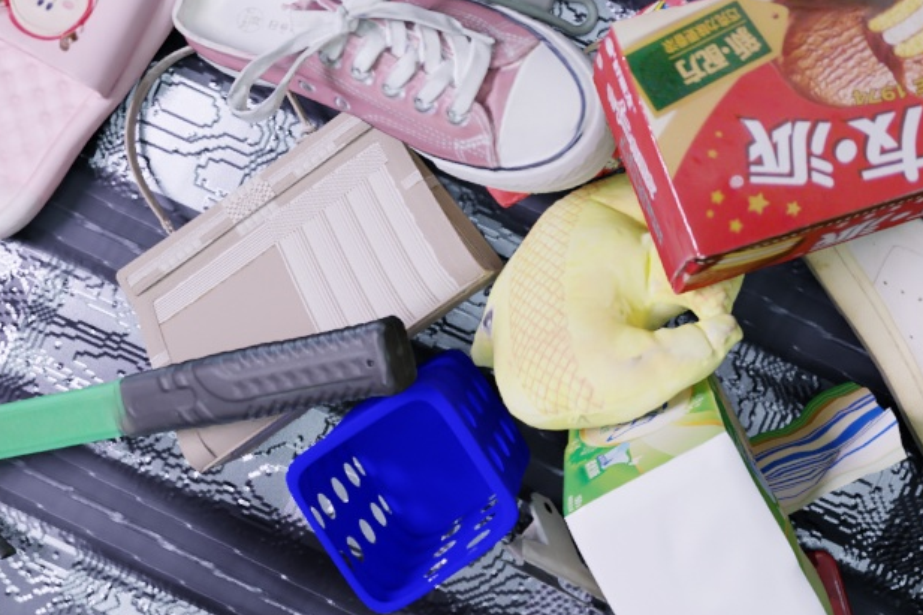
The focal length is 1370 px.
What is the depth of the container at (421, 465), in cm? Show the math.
Endpoints: (321, 545), (512, 416)
Actual size ≈ 11.4 cm
Apparent size = √((512 − 321)² + (545 − 416)²) = 230 px
Distance from the camera = focal length × actual size ÷ apparent size = 1370 × 11.4 ÷ 230 = 67.9 cm
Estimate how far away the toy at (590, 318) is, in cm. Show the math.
Endpoints: (655, 244), (509, 411)
Actual size ≈ 10.8 cm
Apparent size = √((655 − 509)² + (411 − 244)²) = 222 px
Distance from the camera = focal length × actual size ÷ apparent size = 1370 × 10.8 ÷ 222 = 66.6 cm
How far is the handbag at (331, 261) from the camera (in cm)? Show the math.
Endpoints: (184, 459), (490, 244)
Actual size ≈ 19.6 cm
Apparent size = √((490 − 184)² + (459 − 244)²) = 374 px
Distance from the camera = focal length × actual size ÷ apparent size = 1370 × 19.6 ÷ 374 = 71.8 cm
